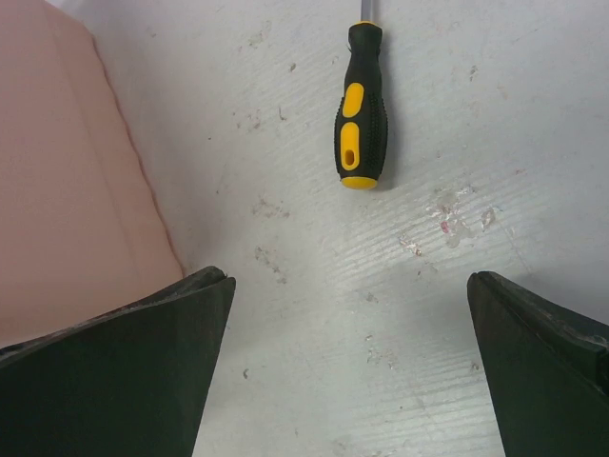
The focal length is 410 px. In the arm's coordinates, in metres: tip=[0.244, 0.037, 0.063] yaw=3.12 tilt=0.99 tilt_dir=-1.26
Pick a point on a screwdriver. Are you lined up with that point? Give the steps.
Screwdriver: at (361, 105)
Where the gripper would land, going straight down: (405, 269)
Offset right in the picture ≈ -0.014 m
Offset up in the picture ≈ 0.077 m
Picture right, in the arm's axes = (cos(yaw), sin(yaw)) = (cos(3.12), sin(3.12)) = (-1.000, 0.022)
Picture up, in the arm's axes = (-sin(yaw), cos(yaw)) = (-0.022, -1.000)
Move = offset right · picture right + offset up · picture up = -0.014 · (-1.000, 0.022) + 0.077 · (-0.022, -1.000) = (0.012, -0.077) m
Goal = tip + move = (0.244, 0.037) + (0.012, -0.077) = (0.256, -0.040) m
Distance to move = √(0.012² + (-0.077)²) = 0.078 m
Lined up (within 0.02 m)? 0.078 ≥ 0.02, so no
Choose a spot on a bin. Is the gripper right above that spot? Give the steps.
Bin: at (32, 171)
Where the gripper would land, going straight down: (405, 269)
Offset right in the picture ≈ -0.162 m
Offset up in the picture ≈ 0.048 m
Picture right, in the arm's axes = (cos(yaw), sin(yaw)) = (cos(3.12), sin(3.12)) = (-1.000, 0.022)
Picture up, in the arm's axes = (-sin(yaw), cos(yaw)) = (-0.022, -1.000)
Move = offset right · picture right + offset up · picture up = -0.162 · (-1.000, 0.022) + 0.048 · (-0.022, -1.000) = (0.161, -0.052) m
Goal = tip + move = (0.244, 0.037) + (0.161, -0.052) = (0.405, -0.015) m
Distance to move = √(0.161² + (-0.052)²) = 0.169 m
Lined up (within 0.02 m)? 0.169 ≥ 0.02, so no
